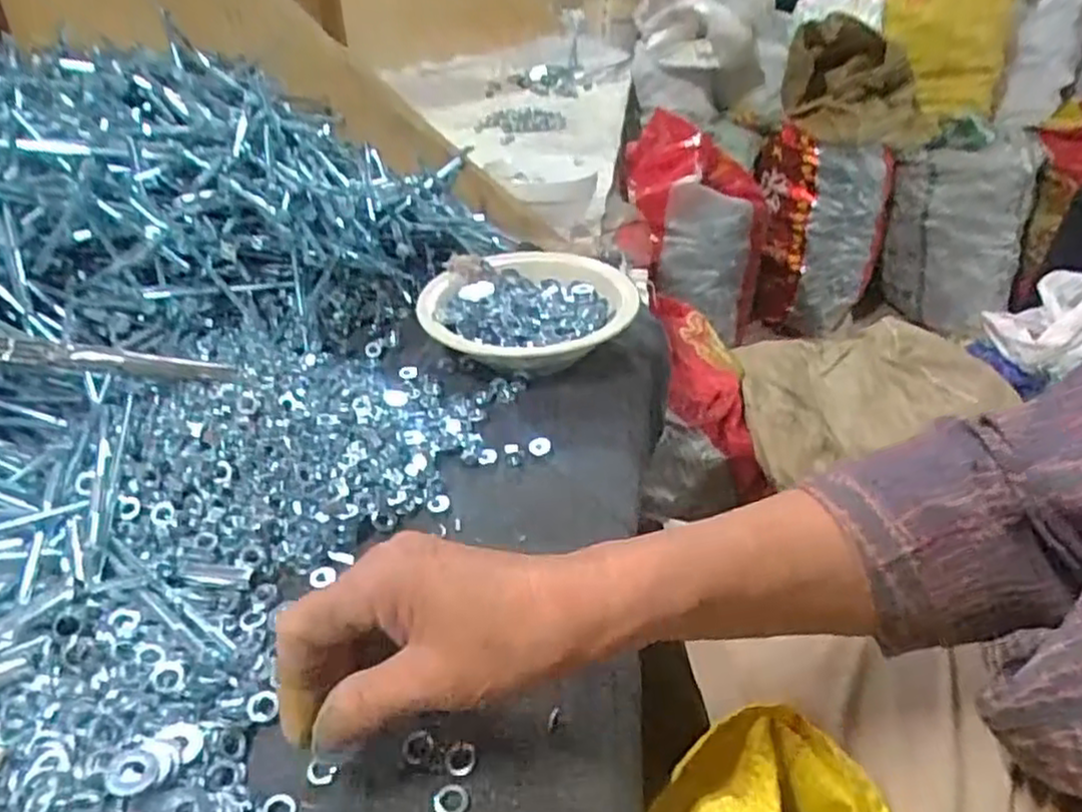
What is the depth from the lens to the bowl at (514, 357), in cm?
60.5
